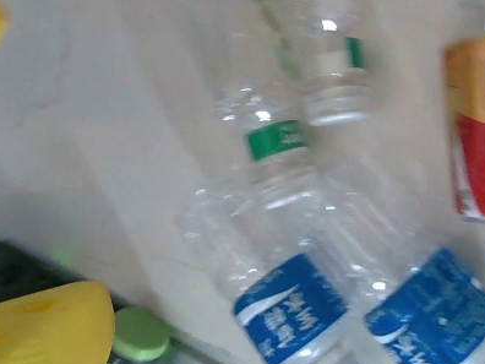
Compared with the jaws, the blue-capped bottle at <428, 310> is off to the right.
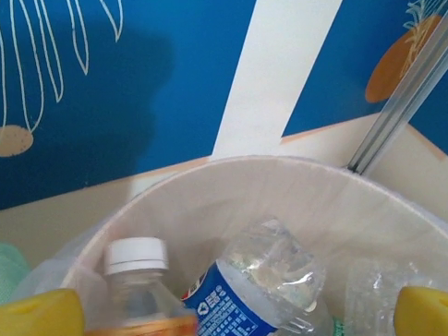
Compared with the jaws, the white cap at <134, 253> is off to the left.
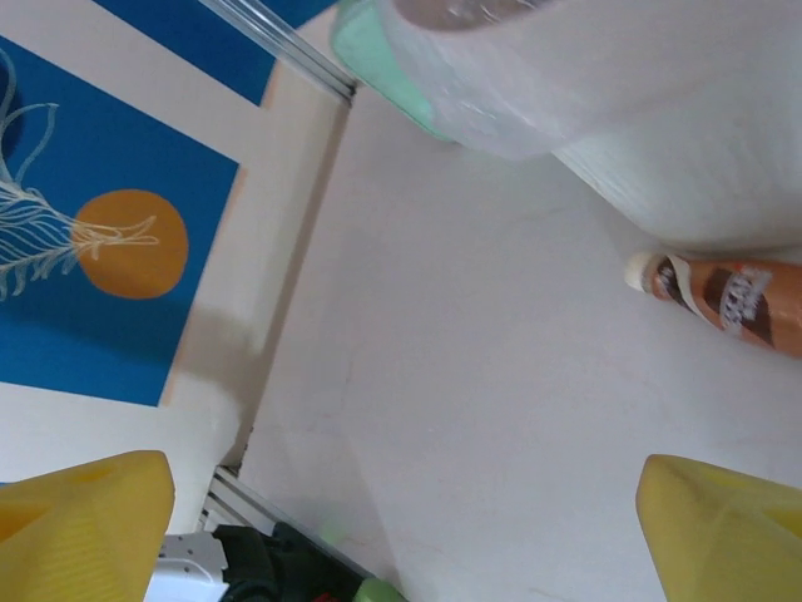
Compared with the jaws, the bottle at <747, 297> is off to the right.
